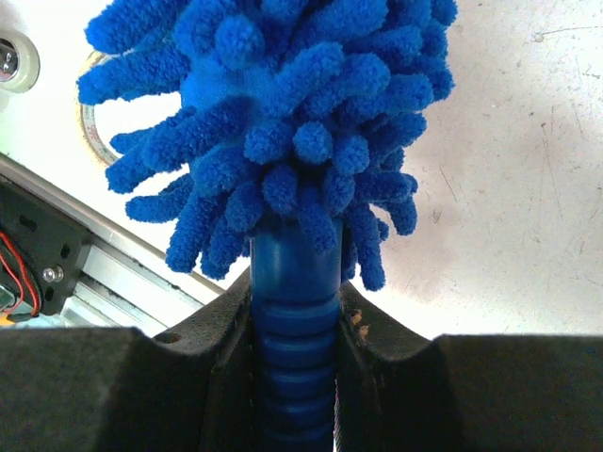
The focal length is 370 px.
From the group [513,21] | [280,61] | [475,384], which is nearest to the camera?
[475,384]

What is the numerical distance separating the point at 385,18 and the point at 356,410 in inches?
3.29

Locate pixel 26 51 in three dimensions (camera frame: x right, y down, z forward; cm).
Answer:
(-18.1, -11.8, 24.5)

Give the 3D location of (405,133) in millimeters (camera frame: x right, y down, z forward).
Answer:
(26, -24, 91)

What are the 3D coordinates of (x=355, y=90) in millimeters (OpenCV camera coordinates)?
(12, -29, 78)

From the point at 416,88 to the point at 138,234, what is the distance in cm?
21.8

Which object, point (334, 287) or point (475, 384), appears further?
point (334, 287)

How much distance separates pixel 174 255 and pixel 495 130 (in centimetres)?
17.8

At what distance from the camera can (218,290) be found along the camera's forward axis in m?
0.24

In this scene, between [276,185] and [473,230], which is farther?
[473,230]

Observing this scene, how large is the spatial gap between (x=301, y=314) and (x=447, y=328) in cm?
14.6

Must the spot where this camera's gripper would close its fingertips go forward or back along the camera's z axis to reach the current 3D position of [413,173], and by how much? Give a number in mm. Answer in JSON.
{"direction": "forward", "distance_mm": 55}

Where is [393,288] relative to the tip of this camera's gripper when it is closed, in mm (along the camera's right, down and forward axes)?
(55, 16, 65)

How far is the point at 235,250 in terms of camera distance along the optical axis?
9.1 centimetres

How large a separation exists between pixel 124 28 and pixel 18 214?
9.65 inches

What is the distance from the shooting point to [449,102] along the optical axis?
197 millimetres

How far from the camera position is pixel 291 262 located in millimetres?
94

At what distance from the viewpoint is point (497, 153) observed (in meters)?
0.19

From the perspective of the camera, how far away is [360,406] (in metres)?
0.06

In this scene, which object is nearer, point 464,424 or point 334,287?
point 464,424

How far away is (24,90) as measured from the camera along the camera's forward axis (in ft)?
0.83

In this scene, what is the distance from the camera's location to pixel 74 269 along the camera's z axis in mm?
256

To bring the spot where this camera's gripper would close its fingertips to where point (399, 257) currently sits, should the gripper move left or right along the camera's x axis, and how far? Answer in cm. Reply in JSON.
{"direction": "right", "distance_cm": 5.8}

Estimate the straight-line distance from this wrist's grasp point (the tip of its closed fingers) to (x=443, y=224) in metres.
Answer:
0.10

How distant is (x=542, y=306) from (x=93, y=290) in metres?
0.28

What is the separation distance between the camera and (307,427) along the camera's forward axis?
97 millimetres

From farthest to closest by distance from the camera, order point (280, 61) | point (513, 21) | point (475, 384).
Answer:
1. point (513, 21)
2. point (280, 61)
3. point (475, 384)
